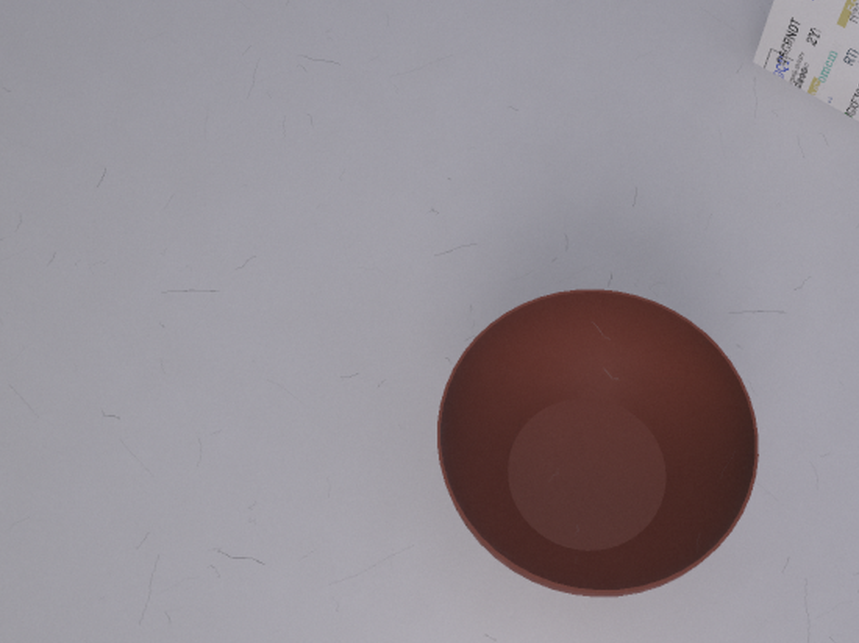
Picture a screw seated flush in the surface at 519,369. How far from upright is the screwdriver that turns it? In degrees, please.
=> 56 degrees
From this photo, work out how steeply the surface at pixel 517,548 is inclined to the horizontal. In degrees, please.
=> 54 degrees
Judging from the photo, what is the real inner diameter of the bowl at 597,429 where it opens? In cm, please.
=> 9.3 cm
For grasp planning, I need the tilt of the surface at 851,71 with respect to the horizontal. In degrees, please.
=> 90 degrees
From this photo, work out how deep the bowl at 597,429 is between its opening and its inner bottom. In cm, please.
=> 4.0 cm
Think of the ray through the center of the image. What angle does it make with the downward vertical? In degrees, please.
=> 27 degrees
